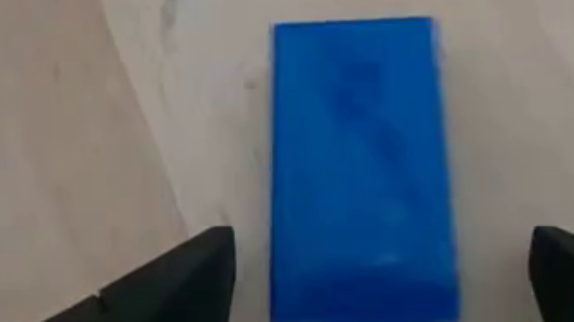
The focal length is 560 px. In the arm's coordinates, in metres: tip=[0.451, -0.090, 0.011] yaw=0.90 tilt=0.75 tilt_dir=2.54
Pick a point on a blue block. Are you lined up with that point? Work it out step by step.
Blue block: at (360, 168)
Where the gripper would land if lowered vertically: (383, 247)
Error right in the picture ≈ -0.004 m
Error up in the picture ≈ 0.013 m
Picture right, in the arm's axes = (cos(yaw), sin(yaw)) = (cos(0.90), sin(0.90)) = (0.622, 0.783)
Picture up, in the arm's axes = (-sin(yaw), cos(yaw)) = (-0.783, 0.622)
Move = error right × picture right + error up × picture up = -0.004 × (0.622, 0.783) + 0.013 × (-0.783, 0.622) = (-0.013, 0.005) m
Target = tip + move = (0.451, -0.090) + (-0.013, 0.005) = (0.438, -0.085) m
Distance to move = √((-0.013)² + 0.005²) = 0.014 m
Lined up (within 0.02 m)? 0.014 < 0.02, so yes
